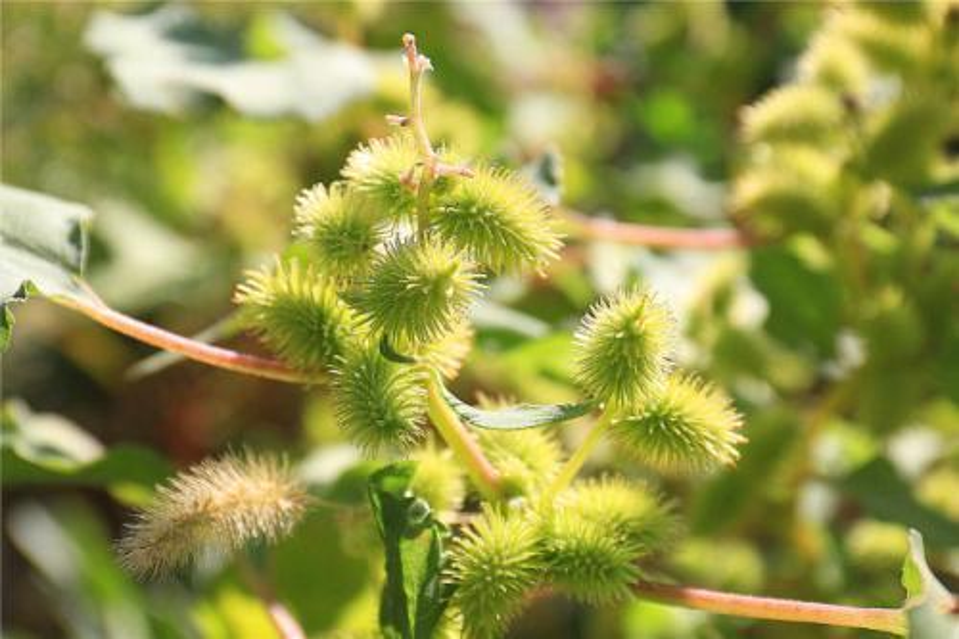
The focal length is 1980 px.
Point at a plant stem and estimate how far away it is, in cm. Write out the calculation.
Position in the image: (773, 607)
Edge pixels: (633, 588), (906, 626)
Size in pixels = √((906 − 633)² + (626 − 588)²) = 276 px
True size ≈ 4.8 cm
Depth = focal length × true size / size in pixels = 1980 × 4.8 / 276 = 34.4 cm
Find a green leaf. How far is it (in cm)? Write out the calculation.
Position in the image: (516, 413)
Edge pixels: (453, 411), (591, 409)
Size in pixels = √((591 − 453)² + (411 − 409)²) = 138 px
True size ≈ 2.4 cm
Depth = focal length × true size / size in pixels = 1980 × 2.4 / 138 = 34.4 cm
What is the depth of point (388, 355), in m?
0.340
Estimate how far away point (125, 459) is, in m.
0.447
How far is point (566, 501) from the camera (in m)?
0.362
